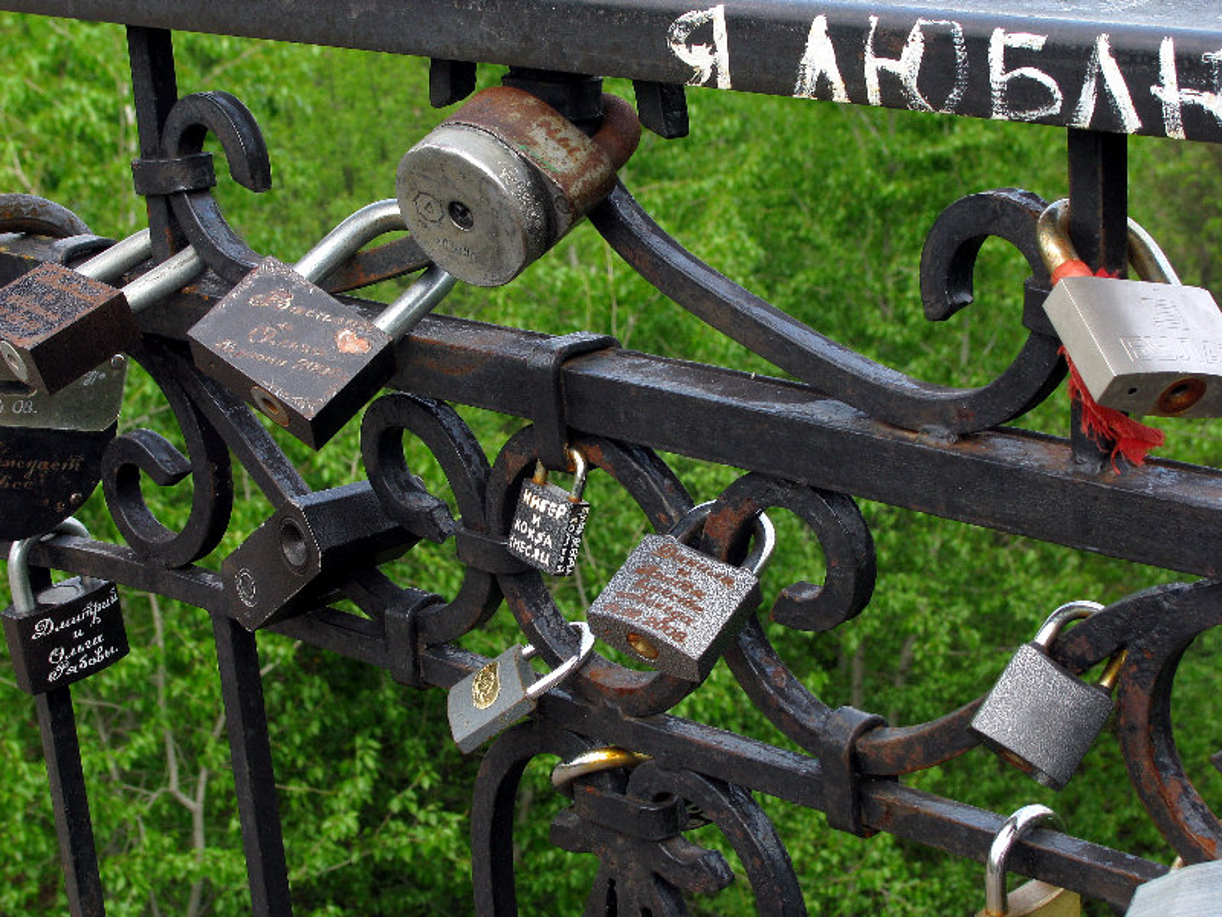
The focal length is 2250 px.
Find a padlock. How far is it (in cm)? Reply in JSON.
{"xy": [310, 332], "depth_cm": 92.8}
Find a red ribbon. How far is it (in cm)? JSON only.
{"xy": [1097, 413], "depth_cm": 77.5}
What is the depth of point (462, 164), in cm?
85.3
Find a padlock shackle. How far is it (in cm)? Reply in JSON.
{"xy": [1066, 251], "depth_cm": 76.1}
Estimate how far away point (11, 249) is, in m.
1.156
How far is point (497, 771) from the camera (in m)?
1.017
